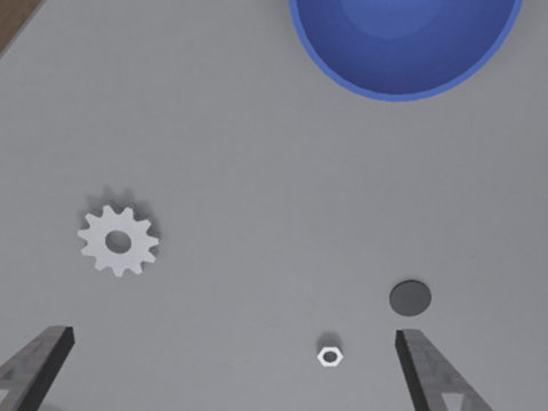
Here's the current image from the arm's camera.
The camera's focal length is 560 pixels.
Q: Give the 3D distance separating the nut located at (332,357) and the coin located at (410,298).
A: roughly 2.3 in
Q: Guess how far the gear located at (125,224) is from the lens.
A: roughly 11.2 in
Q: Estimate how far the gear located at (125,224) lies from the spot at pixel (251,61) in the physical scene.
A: roughly 4.1 in
